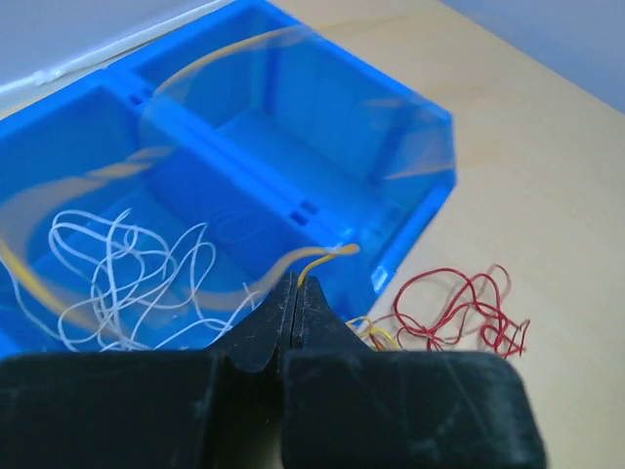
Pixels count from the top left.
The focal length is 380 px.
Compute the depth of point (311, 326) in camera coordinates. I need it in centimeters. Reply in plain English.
Seen from the camera, point (311, 326) lies at a depth of 9.2 cm.

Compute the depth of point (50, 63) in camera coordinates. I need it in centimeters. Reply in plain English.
The camera sees point (50, 63) at a depth of 39.5 cm.

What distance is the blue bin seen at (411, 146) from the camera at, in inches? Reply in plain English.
The z-distance from the camera to the blue bin seen at (411, 146) is 12.6 in.

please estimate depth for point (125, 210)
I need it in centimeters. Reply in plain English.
Point (125, 210) is at a depth of 32.1 cm.

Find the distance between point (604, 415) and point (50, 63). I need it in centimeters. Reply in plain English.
The estimated distance from point (50, 63) to point (604, 415) is 61.7 cm.

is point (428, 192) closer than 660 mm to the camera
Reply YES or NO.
YES.

